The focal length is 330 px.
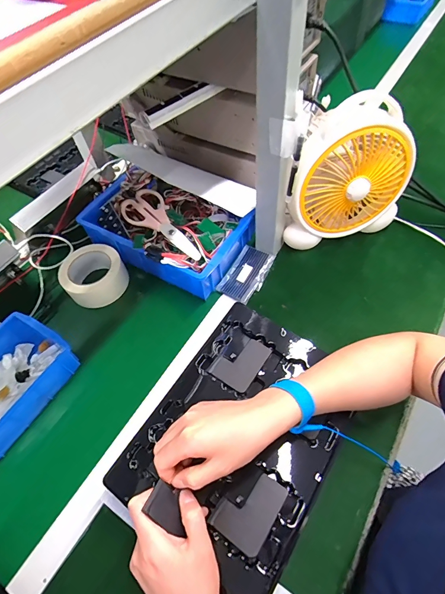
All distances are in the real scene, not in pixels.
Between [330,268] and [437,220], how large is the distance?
24.7 centimetres

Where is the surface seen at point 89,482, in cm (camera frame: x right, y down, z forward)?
(-18.7, 26.0, 46.7)

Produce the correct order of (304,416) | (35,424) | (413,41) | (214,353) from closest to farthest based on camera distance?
(304,416)
(214,353)
(35,424)
(413,41)

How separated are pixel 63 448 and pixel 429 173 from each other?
0.90 metres

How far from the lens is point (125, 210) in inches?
24.07

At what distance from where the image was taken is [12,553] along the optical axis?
1.465ft

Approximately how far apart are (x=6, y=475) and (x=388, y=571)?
0.51 metres

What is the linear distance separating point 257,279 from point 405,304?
0.835 feet

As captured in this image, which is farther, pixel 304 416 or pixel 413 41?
pixel 413 41

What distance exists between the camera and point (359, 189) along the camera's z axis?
1.737 ft

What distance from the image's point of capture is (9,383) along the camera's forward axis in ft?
1.74

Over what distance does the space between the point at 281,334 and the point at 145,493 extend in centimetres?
26.0

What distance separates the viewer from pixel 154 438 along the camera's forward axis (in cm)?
41.6

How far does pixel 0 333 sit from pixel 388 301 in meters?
0.65

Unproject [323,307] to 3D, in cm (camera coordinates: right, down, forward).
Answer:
(17.7, 1.8, 57.9)

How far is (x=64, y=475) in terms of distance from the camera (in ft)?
1.69

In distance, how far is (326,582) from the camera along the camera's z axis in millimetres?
376

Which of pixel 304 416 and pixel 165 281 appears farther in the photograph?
pixel 165 281

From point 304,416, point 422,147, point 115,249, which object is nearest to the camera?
point 304,416

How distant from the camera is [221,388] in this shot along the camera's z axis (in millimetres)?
440

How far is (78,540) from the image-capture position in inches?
16.45

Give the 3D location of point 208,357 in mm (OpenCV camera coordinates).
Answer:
(-20, 84, 465)

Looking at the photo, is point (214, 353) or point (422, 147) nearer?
point (214, 353)
